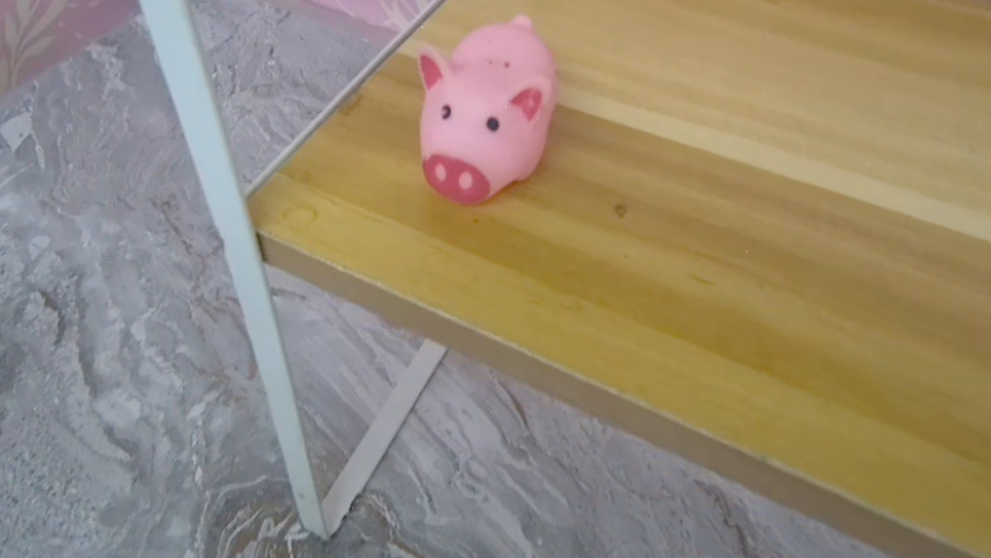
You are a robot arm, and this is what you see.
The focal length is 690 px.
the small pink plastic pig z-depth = 0.158 m
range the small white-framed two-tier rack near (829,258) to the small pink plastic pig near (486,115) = 0.085 m
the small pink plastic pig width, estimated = 0.031 m
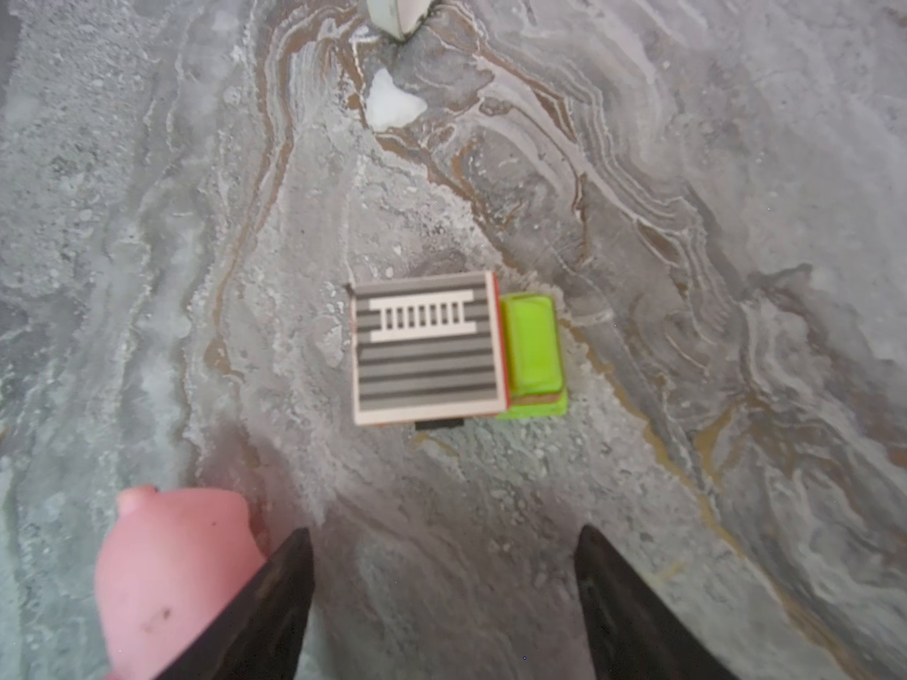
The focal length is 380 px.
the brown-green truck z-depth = 0.073 m
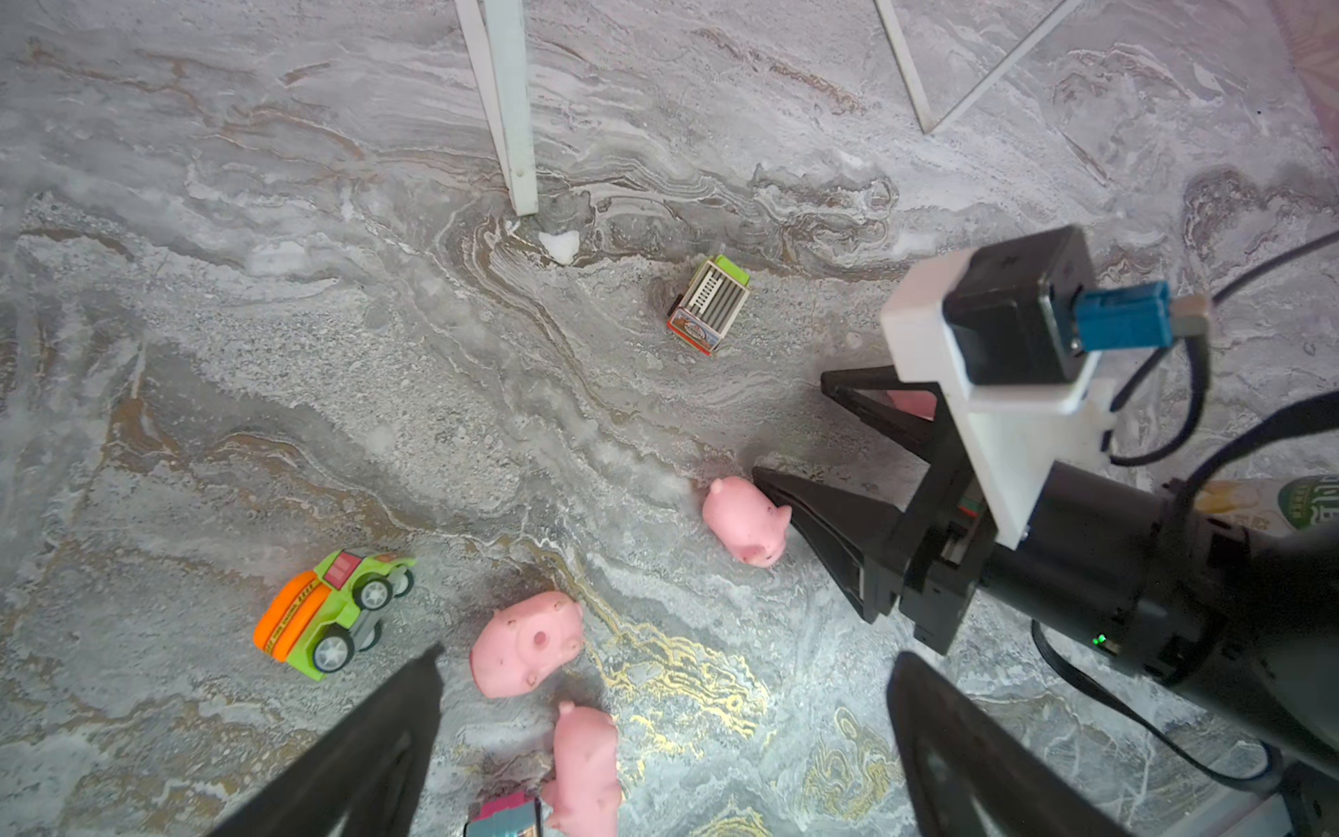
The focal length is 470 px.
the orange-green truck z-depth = 0.177 m
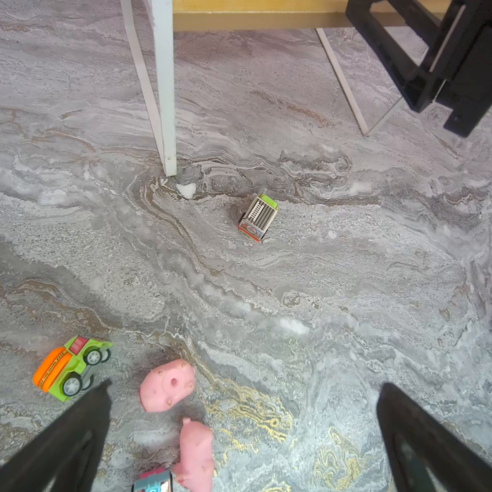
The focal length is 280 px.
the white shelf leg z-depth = 0.216 m
